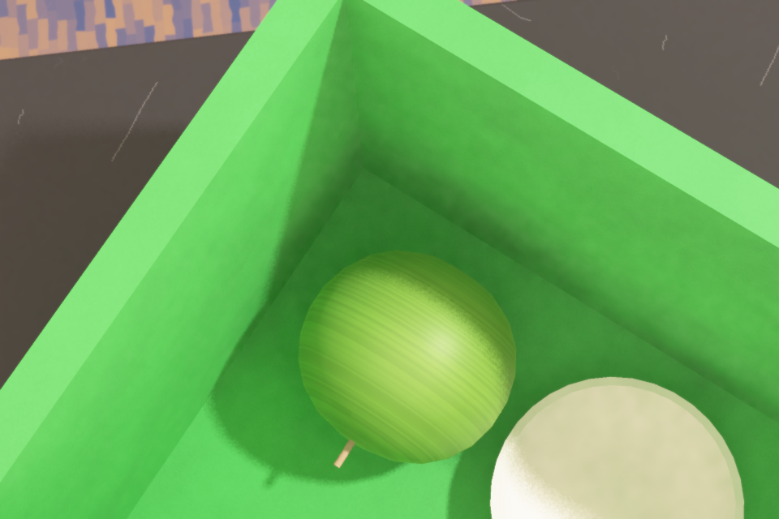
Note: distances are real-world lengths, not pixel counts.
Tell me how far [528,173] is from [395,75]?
52mm

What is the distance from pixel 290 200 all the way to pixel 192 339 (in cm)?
5.7

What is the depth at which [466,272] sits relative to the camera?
53.0 centimetres

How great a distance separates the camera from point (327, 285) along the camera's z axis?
1.564 ft

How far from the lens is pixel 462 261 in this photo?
531 millimetres

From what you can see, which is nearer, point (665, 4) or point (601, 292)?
point (601, 292)

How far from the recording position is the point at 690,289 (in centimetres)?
43.4

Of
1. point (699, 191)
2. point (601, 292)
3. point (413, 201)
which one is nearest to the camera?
point (699, 191)

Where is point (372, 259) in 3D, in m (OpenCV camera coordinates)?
(-0.006, 0.000, 0.473)

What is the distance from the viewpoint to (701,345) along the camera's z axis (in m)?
0.483

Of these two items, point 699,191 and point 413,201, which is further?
point 413,201

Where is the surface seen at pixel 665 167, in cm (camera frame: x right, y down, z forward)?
(7.3, -2.4, 36.5)

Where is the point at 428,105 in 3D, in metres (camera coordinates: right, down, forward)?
(0.012, -0.048, 0.424)

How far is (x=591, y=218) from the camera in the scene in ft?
1.409

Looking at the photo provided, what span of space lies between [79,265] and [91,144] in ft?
0.162

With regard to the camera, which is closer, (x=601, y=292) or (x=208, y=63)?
(x=601, y=292)

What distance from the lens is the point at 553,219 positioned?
45.3cm

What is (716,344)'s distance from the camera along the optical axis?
47.1 cm

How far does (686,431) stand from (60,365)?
9.65 inches

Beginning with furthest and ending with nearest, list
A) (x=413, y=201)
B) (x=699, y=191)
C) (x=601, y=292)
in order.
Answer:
(x=413, y=201) > (x=601, y=292) > (x=699, y=191)

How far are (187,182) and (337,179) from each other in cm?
14.8

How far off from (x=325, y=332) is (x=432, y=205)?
0.091 m

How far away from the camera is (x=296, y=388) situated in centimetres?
52.1
